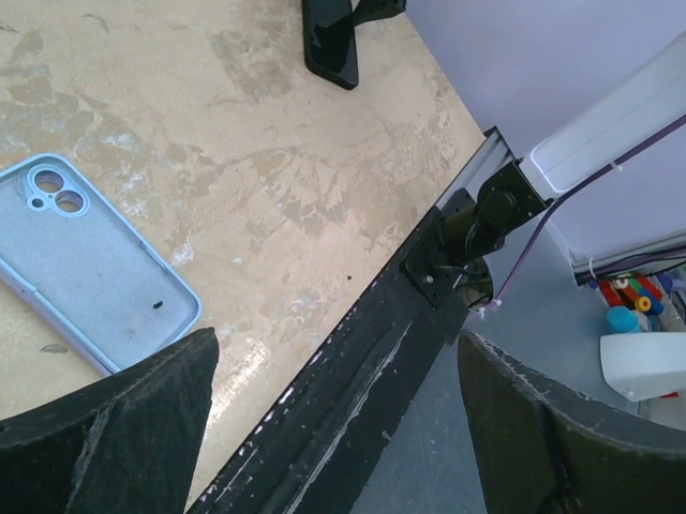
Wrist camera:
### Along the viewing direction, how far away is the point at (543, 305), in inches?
27.5

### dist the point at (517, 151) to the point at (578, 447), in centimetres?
79.7

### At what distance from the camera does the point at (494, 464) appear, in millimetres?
106

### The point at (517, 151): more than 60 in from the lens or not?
No.

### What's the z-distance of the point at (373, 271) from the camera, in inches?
19.7

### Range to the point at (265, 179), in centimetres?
44.6

